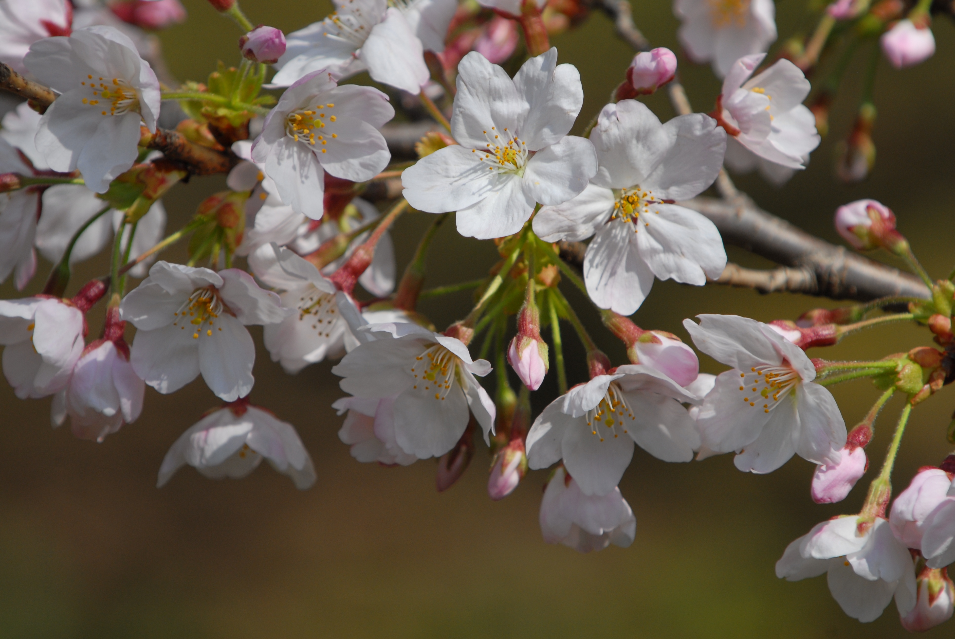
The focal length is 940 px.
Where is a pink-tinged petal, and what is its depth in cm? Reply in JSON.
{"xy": [616, 270], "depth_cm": 16.7}
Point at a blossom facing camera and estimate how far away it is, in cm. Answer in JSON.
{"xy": [94, 103], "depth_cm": 16.7}
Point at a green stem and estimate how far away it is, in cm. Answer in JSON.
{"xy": [557, 346], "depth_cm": 18.3}
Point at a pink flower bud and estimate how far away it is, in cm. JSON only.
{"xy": [668, 355], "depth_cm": 16.4}
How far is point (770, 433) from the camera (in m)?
0.170
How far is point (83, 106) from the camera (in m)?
0.166
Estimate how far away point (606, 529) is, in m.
0.171
